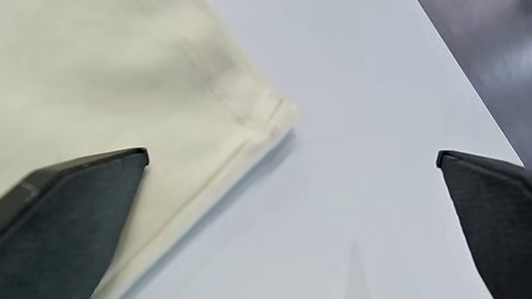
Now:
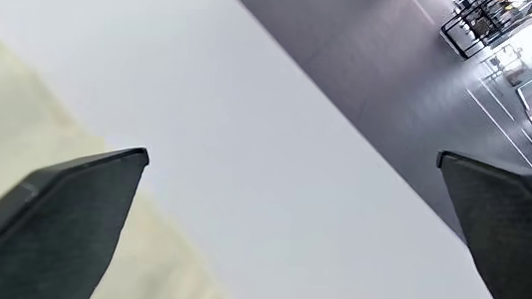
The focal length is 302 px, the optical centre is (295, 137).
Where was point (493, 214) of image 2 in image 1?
on the gripper
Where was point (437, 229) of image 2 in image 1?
hidden
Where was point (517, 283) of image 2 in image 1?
on the gripper
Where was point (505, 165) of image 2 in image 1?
on the gripper
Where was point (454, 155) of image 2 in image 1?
on the gripper
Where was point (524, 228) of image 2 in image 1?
on the gripper
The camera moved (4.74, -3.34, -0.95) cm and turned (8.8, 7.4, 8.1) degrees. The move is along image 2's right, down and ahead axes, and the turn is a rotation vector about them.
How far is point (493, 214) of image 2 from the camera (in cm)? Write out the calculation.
Same point in image 1: it moves with the camera, so can't triangulate
Estimated depth ≈ 7.3 cm
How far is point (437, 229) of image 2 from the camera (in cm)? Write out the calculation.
Same point in image 1: hidden, so can't triangulate
Estimated depth ≈ 31.4 cm
